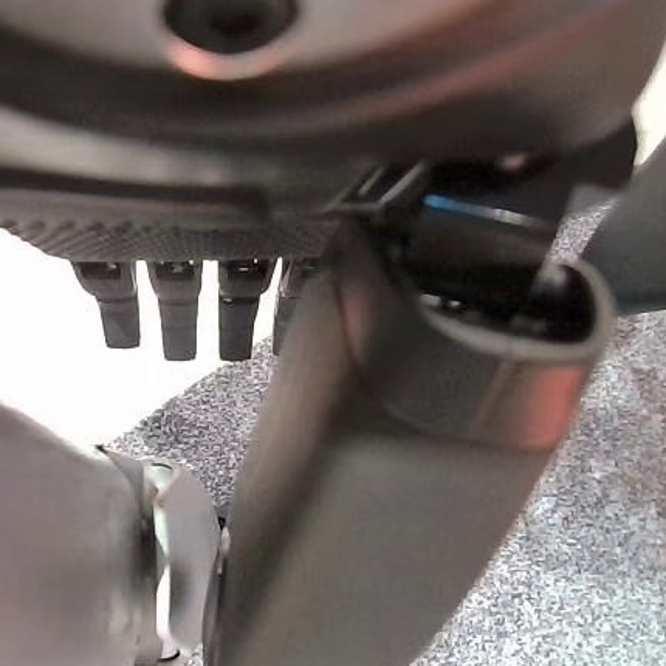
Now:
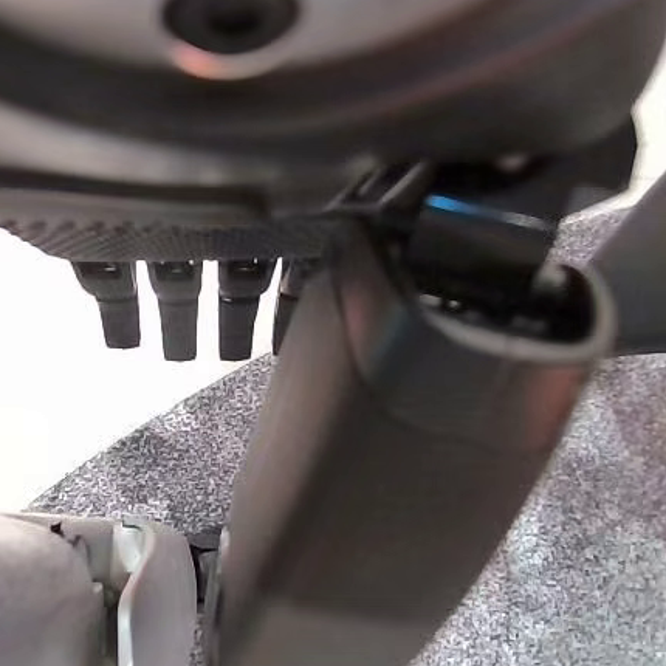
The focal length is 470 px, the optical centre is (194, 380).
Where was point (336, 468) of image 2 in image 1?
on the gripper
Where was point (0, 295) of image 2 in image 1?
[18, 285]
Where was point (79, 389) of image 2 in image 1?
[98, 372]
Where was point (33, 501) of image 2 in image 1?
hidden
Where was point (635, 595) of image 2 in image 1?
[657, 550]
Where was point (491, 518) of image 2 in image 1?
on the gripper
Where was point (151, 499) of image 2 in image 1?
hidden
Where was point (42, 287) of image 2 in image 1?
[57, 275]
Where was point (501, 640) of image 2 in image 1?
[522, 597]
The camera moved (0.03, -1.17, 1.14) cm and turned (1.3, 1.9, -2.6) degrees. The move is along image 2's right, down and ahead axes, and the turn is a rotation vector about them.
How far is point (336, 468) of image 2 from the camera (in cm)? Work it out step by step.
Match in image 1: it moves with the camera, so can't triangulate
Depth by eye ≈ 6.8 cm
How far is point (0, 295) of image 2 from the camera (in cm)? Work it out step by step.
Match in image 1: (18, 285)
Lens distortion: small
With the camera's turn undone = (18, 285) rotated by (-1.3, -1.9, 2.6) degrees = (5, 287)
Shift in y = 287 - 295 = -8 px, too small to triangulate
Depth by eye ≈ 52.3 cm
